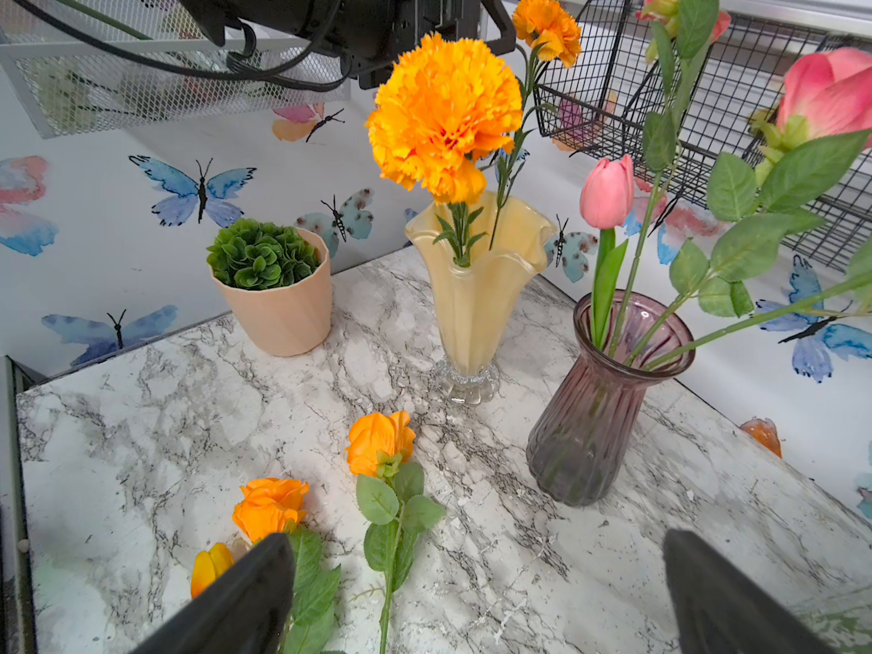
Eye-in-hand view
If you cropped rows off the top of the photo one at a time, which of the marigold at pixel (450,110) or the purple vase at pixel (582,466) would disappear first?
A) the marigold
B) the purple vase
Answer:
A) the marigold
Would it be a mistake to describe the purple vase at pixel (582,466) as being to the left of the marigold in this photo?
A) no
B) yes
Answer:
B) yes
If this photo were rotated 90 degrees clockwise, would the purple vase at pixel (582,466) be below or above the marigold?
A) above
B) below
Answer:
B) below
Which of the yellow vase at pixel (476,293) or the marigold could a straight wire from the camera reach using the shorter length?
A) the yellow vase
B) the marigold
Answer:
B) the marigold
